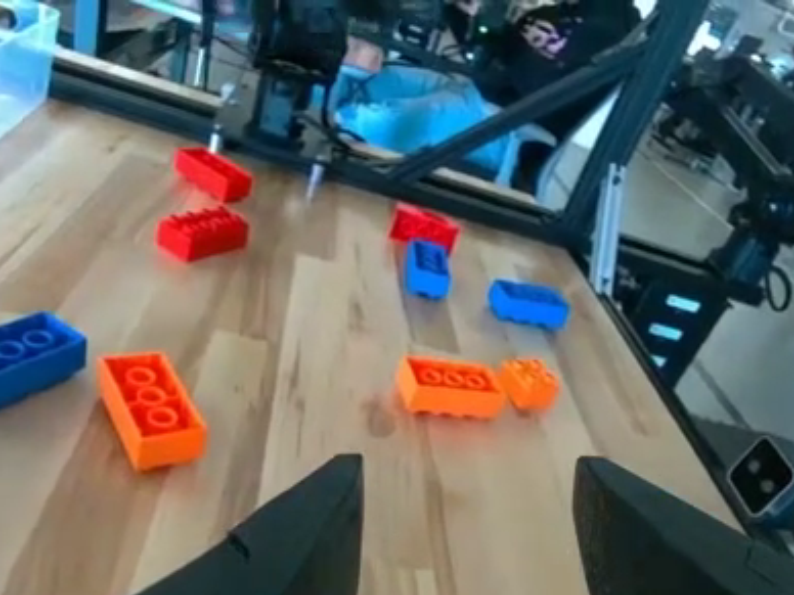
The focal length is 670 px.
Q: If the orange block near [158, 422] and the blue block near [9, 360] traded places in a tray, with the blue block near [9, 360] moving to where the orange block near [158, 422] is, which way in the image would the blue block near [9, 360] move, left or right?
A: right
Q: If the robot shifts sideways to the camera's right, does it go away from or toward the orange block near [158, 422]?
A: away from
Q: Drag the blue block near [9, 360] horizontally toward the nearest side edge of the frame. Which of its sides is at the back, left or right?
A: right
